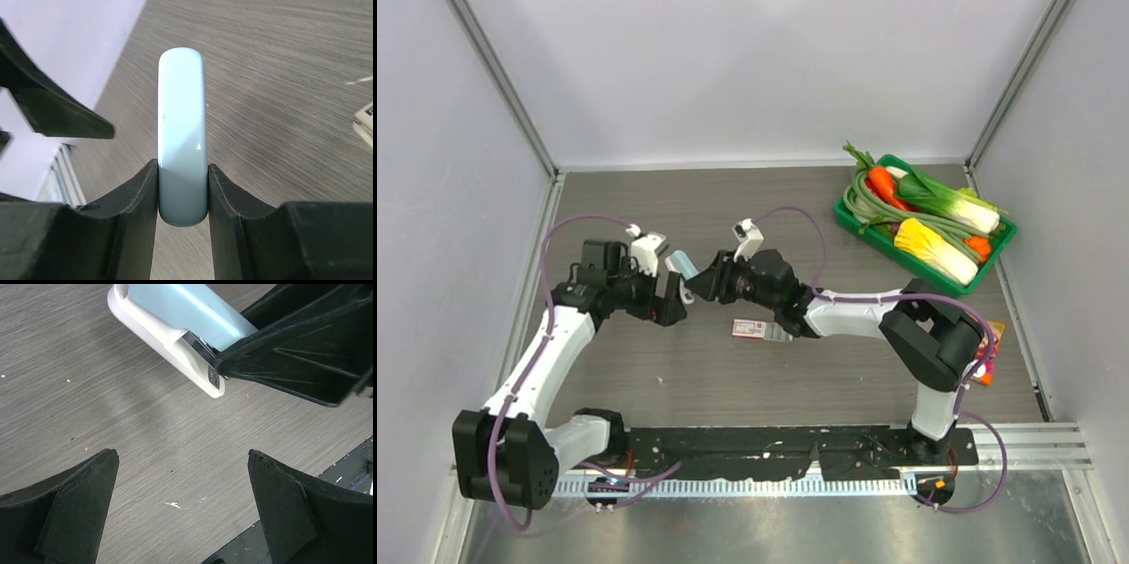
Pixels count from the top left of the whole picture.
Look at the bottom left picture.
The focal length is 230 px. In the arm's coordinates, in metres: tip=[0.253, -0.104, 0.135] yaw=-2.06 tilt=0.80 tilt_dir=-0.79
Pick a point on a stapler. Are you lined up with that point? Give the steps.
Stapler: pixel (186, 310)
Spot straight below the gripper: (152, 428)
Error right in the image ~ -0.001 m
Error up in the image ~ 0.083 m
Image right, in the arm's axes = (cos(yaw), sin(yaw)) = (cos(-2.06), sin(-2.06)) = (-0.470, -0.883)
Image up, in the arm's axes = (-sin(yaw), cos(yaw)) = (0.883, -0.470)
Move = error right * image right + error up * image up = -0.001 * (-0.470, -0.883) + 0.083 * (0.883, -0.470) = (0.074, -0.038) m
Target = tip + move = (0.253, -0.104) + (0.074, -0.038) = (0.327, -0.142) m
Length of the move = sqrt(0.074**2 + (-0.038)**2) = 0.083 m
Lined up (within 0.02 m)? 0.083 >= 0.02, so no
